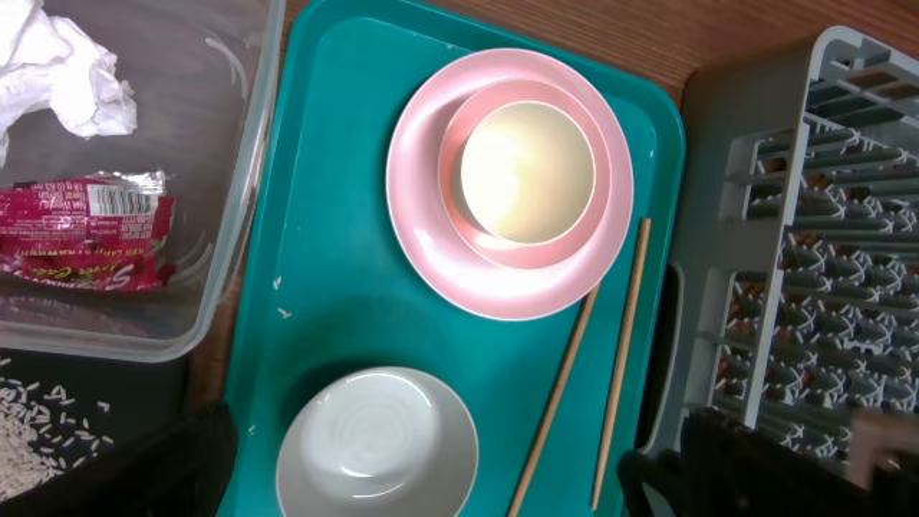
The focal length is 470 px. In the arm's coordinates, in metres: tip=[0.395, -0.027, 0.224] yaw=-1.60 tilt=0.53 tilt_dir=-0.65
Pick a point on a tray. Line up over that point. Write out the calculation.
Tray: pixel (368, 318)
Where the gripper would land: (349, 297)
Gap right in the image: about 0.012 m
Gap up in the image: about -0.015 m
Image right, in the arm's axes = (cos(yaw), sin(yaw)) = (cos(-1.60), sin(-1.60)) = (-0.029, -1.000)
Image up, in the arm's axes = (-sin(yaw), cos(yaw)) = (1.000, -0.029)
Move = gap right * image right + gap up * image up = 0.012 * (-0.029, -1.000) + (-0.015) * (1.000, -0.029) = (-0.015, -0.012) m
New position = tip + move = (0.395, -0.027) + (-0.015, -0.012) = (0.380, -0.039) m
Distance to move = sqrt((-0.015)^2 + (-0.012)^2) = 0.019 m
Lined up to begin with (within 0.02 m)? 0.019 < 0.02, so yes
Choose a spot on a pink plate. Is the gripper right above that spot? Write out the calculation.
Pink plate: pixel (503, 293)
Where the gripper would land: (349, 297)
Gap right in the image: about 0.107 m
Gap up in the image: about 0.001 m
Image right, in the arm's axes = (cos(yaw), sin(yaw)) = (cos(-1.60), sin(-1.60)) = (-0.029, -1.000)
Image up, in the arm's axes = (-sin(yaw), cos(yaw)) = (1.000, -0.029)
Move = gap right * image right + gap up * image up = 0.107 * (-0.029, -1.000) + 0.001 * (1.000, -0.029) = (-0.002, -0.107) m
New position = tip + move = (0.395, -0.027) + (-0.002, -0.107) = (0.393, -0.134) m
Distance to move = sqrt((-0.002)^2 + (-0.107)^2) = 0.107 m
Lined up (within 0.02 m)? 0.107 >= 0.02, so no
